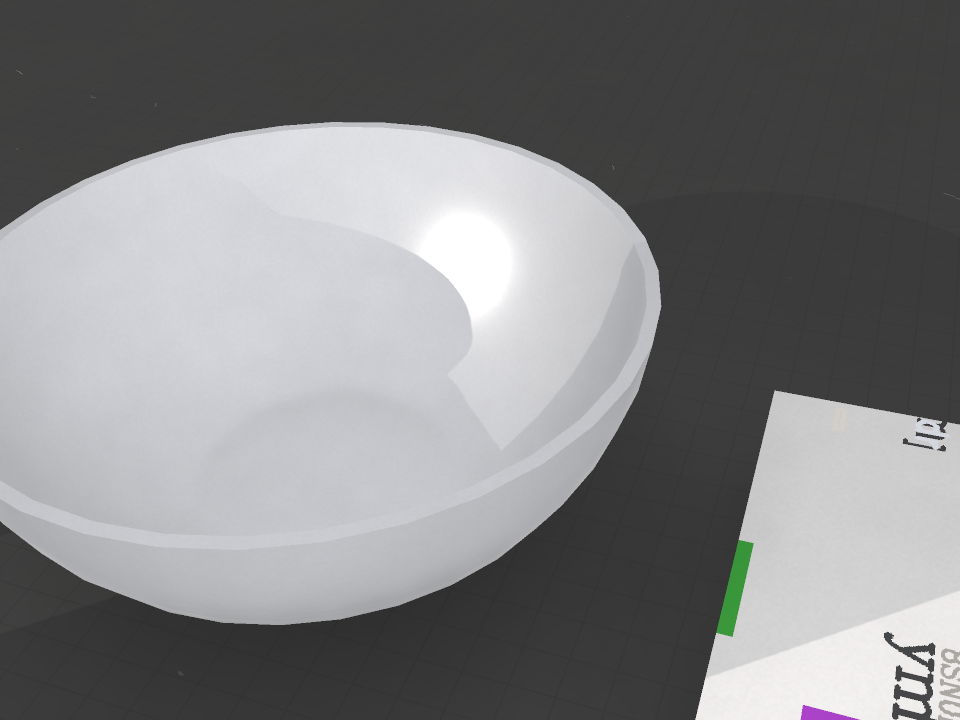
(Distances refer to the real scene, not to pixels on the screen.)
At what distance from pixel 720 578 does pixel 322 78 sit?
30.6 centimetres

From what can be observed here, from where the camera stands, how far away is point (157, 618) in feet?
0.827

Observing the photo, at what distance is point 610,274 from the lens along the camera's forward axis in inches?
10.62

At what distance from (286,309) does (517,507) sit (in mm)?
134

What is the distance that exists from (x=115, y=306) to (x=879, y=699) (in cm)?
20.4

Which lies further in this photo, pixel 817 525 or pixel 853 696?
pixel 817 525

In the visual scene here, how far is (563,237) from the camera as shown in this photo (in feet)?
0.943

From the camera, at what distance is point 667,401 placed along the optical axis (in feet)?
1.001

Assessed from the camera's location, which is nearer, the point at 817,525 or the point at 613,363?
the point at 817,525

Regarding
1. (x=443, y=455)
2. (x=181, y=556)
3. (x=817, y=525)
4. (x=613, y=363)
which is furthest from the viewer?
(x=443, y=455)

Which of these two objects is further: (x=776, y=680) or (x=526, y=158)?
(x=526, y=158)

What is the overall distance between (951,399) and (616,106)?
0.198 metres

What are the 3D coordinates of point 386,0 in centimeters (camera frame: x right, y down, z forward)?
(-4.5, -17.4, 55.1)

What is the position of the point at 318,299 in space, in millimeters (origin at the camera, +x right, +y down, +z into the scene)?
(-45, -17, 318)

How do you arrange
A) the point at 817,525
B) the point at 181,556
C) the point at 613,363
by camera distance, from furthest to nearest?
the point at 613,363
the point at 817,525
the point at 181,556

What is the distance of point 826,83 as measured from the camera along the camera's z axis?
460 millimetres

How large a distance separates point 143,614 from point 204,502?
3.2 cm

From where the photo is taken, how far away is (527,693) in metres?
0.233

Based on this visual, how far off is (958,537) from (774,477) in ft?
0.122

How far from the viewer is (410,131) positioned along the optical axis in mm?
305

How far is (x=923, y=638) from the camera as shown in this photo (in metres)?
0.205

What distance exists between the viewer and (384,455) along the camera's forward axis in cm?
28.6

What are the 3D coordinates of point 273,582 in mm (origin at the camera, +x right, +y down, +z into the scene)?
(-35, 38, 194)
